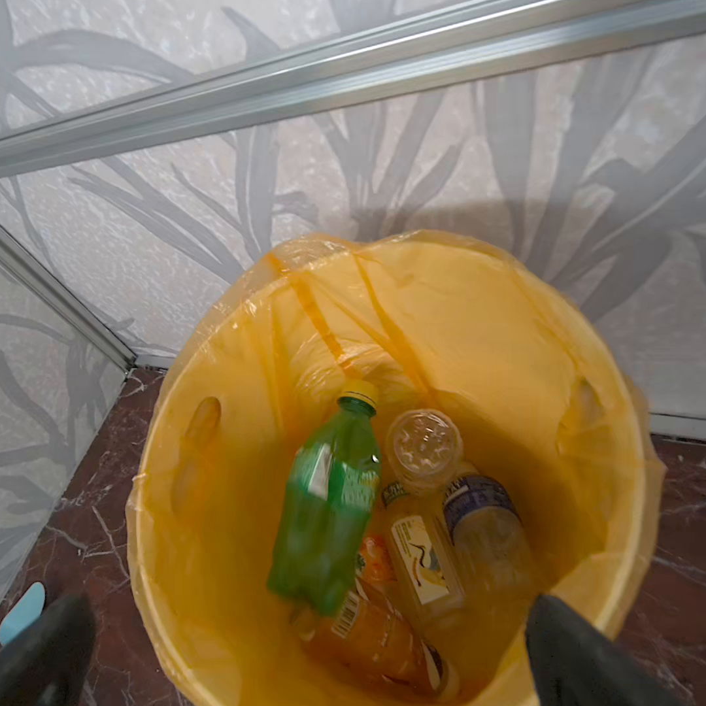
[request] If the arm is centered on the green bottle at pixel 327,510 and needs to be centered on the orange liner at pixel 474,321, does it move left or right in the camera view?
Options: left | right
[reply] right
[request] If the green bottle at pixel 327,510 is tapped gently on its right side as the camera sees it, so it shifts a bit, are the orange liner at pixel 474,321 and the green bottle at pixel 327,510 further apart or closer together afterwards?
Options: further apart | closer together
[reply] further apart
